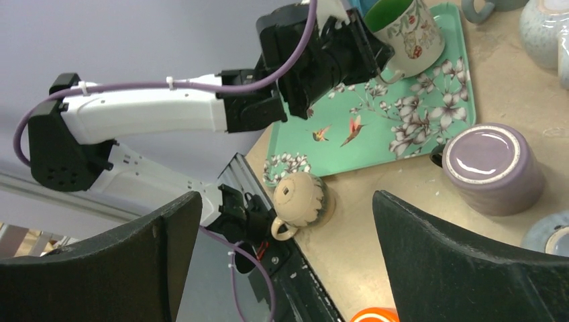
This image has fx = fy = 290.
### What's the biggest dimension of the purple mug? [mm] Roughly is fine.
111 millimeters

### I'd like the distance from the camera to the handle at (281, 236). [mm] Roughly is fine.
551 millimeters

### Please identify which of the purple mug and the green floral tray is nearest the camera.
the purple mug

